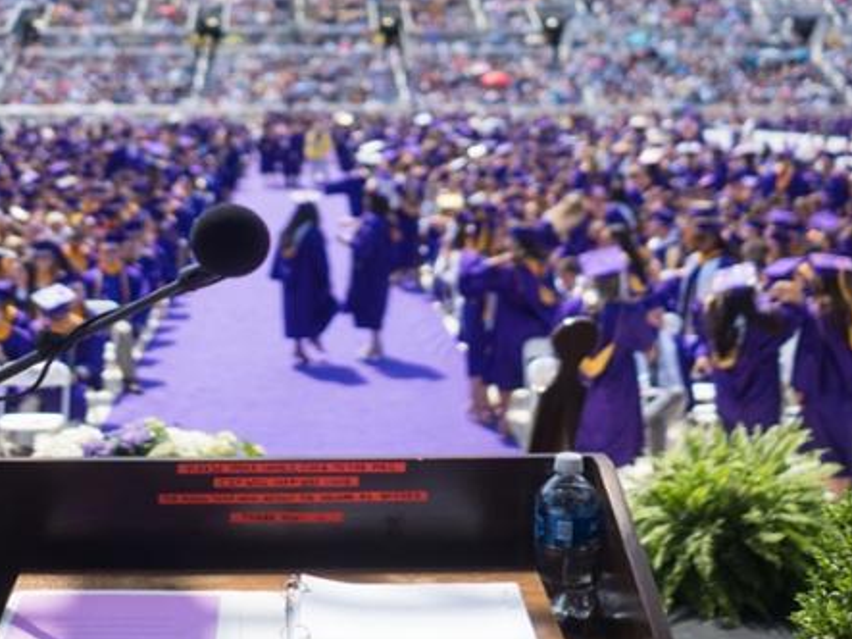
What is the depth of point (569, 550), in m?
2.938
